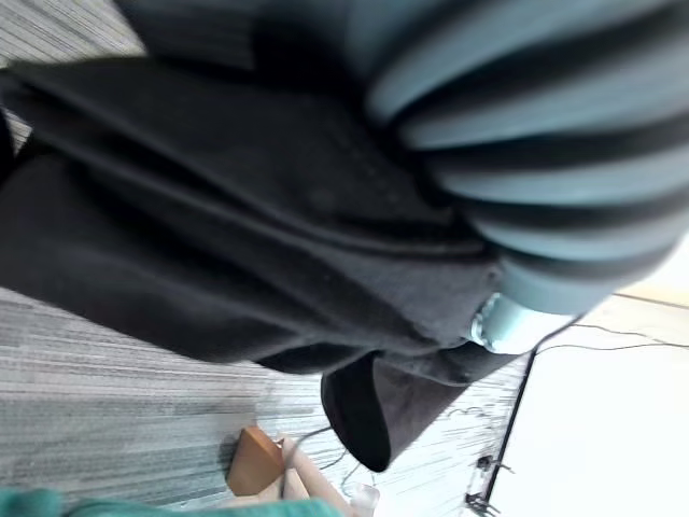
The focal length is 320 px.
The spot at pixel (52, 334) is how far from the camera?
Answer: Approximately 0.667 metres.
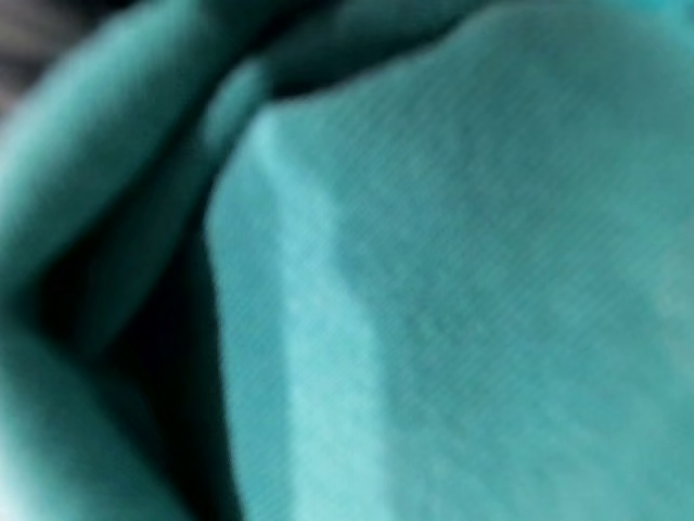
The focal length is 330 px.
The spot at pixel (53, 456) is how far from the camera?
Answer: Approximately 0.040 metres.
